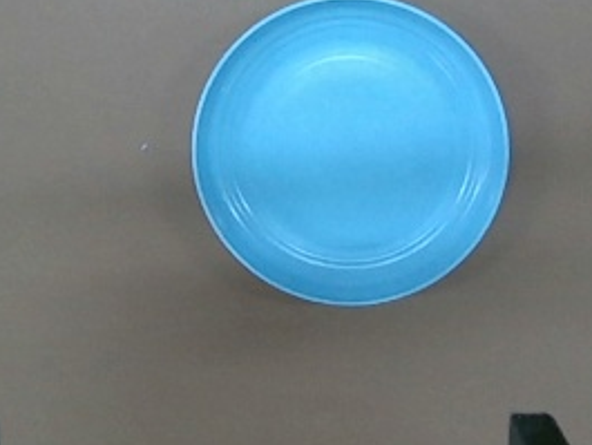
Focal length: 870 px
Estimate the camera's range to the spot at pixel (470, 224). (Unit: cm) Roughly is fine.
55
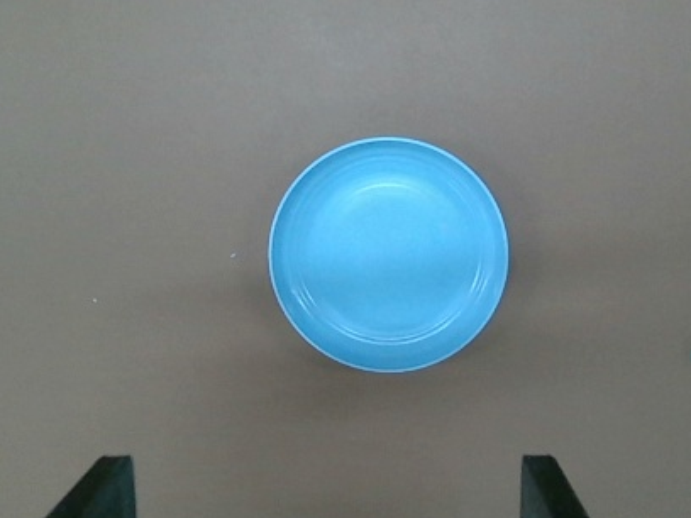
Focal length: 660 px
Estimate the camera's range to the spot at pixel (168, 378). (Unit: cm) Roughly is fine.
60
